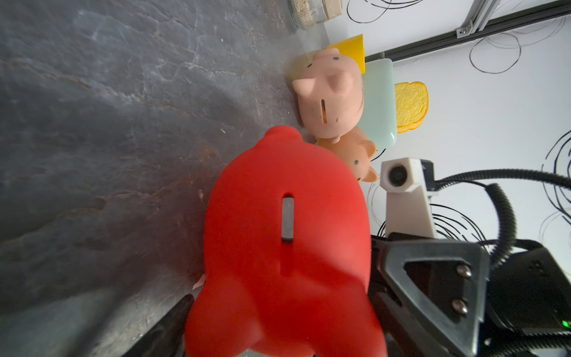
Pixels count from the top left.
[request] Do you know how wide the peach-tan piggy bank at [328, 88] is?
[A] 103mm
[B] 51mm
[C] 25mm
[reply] A
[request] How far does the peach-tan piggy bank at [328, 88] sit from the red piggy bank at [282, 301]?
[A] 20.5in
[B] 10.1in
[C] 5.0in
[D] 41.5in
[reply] B
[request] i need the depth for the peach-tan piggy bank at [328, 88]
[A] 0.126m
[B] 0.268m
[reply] B
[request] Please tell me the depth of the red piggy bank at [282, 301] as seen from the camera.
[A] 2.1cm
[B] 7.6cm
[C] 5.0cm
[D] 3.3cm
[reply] B
